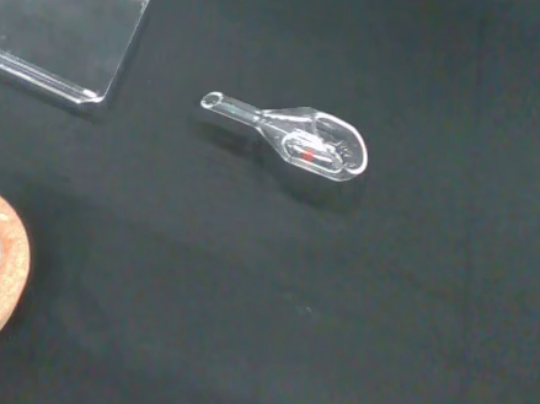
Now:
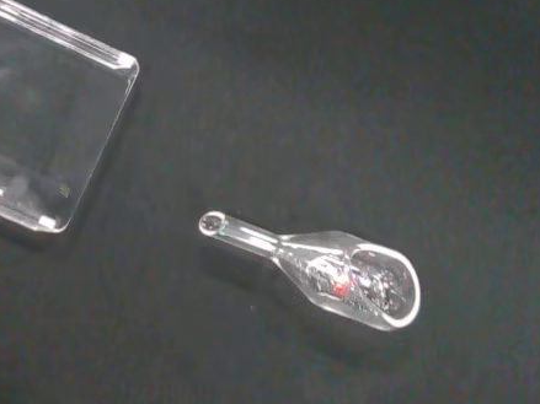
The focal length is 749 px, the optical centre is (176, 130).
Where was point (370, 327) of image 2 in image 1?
[330, 179]
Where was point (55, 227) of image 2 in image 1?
[96, 97]
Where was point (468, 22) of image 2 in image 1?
out of view
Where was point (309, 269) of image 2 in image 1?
[283, 134]
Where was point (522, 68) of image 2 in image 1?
[435, 14]
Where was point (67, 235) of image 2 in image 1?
[103, 107]
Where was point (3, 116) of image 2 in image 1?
[50, 21]
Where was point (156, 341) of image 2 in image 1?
[173, 181]
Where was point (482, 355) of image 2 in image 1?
[415, 206]
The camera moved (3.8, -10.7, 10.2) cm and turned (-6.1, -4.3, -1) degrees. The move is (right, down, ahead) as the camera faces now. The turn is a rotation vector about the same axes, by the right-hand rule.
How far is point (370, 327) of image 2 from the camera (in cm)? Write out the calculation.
In image 1: (330, 179)
Lens distortion: small
Corrected for the turn = (330, 179) rotated by (6.1, 4.3, 1) degrees = (389, 103)
Disparity in y = 103 - 327 = -224 px
Pixels from centre = 103 - 130 = -27 px
Depth = (focal length * move down - pixels from centre * move ahead) / disparity = (749 * (-10.7) - (-27) * 10.2) / (-224) = (-8014.3 - (-275.4)) / (-224) = -7738.9 / (-224) = 34.5 cm
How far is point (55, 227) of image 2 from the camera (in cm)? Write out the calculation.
In image 1: (96, 97)
Lens distortion: small
Corrected for the turn = (96, 97) rotated by (6.1, 4.3, 1) degrees = (153, 16)
Disparity in y = 16 - 227 = -211 px
Pixels from centre = 16 - 130 = -114 px
Depth = (focal length * move down - pixels from centre * move ahead) / disparity = (749 * (-10.7) - (-114) * 10.2) / (-211) = (-8014.3 - (-1162.8)) / (-211) = -6851.5 / (-211) = 32.5 cm
